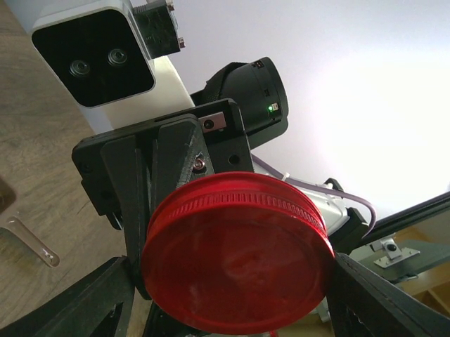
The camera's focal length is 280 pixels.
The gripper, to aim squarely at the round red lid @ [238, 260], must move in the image up.
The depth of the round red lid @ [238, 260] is 8.3 cm.
